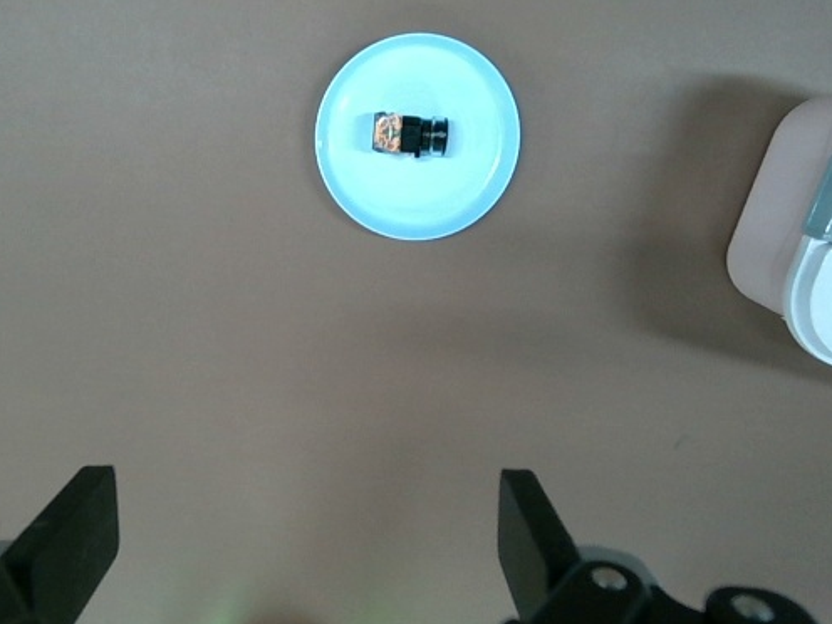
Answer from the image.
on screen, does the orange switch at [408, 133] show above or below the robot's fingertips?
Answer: Above
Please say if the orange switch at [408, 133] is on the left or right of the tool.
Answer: Right
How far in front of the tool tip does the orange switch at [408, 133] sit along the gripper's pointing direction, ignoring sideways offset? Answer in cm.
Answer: 42.4 centimetres
